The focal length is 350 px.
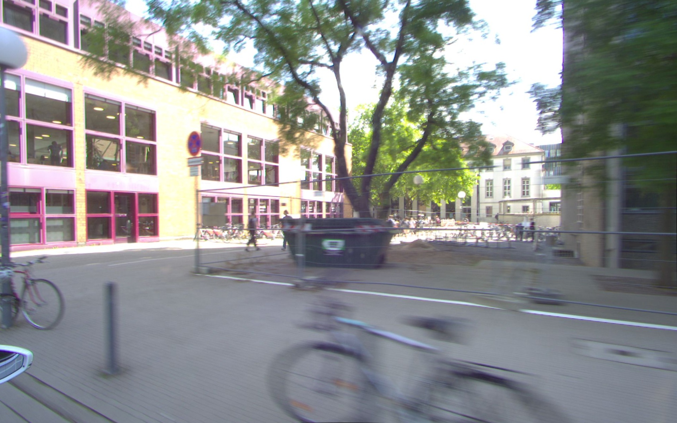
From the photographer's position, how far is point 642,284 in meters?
6.61

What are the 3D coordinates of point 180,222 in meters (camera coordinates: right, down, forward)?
(-9.86, 0.30, 21.45)

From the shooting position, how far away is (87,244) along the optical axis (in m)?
17.1

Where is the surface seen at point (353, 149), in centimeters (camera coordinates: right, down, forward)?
(186, -867, 4586)

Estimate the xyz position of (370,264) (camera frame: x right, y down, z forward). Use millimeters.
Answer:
(543, 768, 5909)

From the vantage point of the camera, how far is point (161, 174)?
67.0 feet

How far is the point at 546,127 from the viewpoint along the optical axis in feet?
20.7

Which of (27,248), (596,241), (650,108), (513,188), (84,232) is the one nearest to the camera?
(650,108)

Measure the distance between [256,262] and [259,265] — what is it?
1.13m

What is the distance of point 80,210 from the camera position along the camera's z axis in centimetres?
1691

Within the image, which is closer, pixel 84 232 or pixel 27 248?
pixel 27 248

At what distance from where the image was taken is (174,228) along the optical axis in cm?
2117

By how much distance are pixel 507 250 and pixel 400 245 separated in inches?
248

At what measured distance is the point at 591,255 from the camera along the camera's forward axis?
13.6 metres

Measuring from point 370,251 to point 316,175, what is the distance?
29.8 meters

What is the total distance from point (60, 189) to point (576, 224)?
25134 millimetres

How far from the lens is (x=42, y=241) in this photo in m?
15.7

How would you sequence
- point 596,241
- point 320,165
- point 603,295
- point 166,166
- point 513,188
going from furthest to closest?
point 513,188 > point 320,165 > point 166,166 > point 596,241 > point 603,295

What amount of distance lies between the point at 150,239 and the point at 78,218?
3745 mm

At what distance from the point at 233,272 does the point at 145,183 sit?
1430 centimetres

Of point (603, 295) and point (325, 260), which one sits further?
point (325, 260)

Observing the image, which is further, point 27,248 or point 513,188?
point 513,188

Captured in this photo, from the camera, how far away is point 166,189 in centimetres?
2070
